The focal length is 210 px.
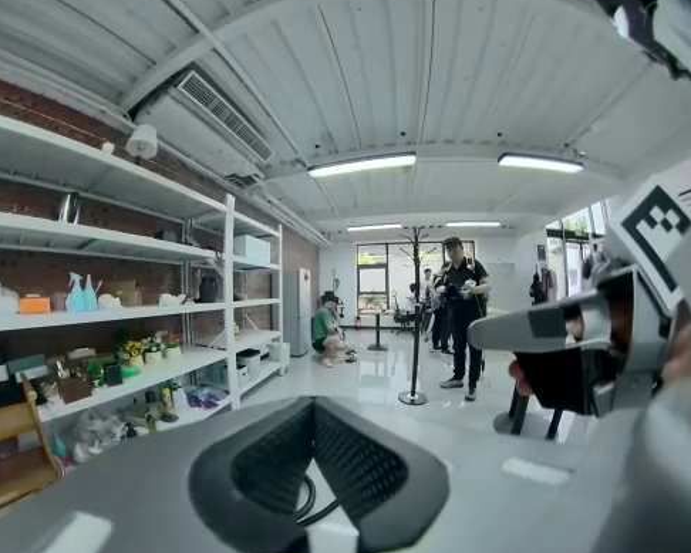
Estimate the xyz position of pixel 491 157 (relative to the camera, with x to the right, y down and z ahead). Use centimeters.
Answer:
(169.5, -139.3, 216.2)

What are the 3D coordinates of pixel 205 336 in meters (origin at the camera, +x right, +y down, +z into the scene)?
(-1.508, 0.629, 1.960)

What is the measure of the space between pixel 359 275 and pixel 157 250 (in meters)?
5.03

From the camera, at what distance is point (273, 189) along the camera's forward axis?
333.7cm

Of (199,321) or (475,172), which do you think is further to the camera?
(475,172)

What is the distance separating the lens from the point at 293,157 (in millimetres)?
2520

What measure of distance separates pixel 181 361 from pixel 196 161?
1.96m

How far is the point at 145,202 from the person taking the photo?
1203mm

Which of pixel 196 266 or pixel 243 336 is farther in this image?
pixel 243 336

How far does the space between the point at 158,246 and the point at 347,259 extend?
5.17 meters

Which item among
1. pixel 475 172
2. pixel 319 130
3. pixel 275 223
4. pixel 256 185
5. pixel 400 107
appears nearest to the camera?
pixel 400 107

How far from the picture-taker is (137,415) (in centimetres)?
85.0

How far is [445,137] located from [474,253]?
422.5cm

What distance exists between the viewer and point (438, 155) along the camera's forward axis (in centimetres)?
225.5

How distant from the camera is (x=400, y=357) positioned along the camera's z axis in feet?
10.79

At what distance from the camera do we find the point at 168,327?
150.1 cm

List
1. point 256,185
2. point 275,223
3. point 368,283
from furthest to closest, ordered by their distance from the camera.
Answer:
point 368,283, point 275,223, point 256,185

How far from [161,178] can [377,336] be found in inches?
148.22

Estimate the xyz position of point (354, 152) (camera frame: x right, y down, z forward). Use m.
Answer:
(0.138, -1.494, 2.460)

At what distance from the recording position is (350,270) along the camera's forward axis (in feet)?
19.46

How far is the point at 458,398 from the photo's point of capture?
1.84 m

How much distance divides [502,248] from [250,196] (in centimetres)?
621.2

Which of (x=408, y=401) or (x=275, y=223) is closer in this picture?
(x=408, y=401)
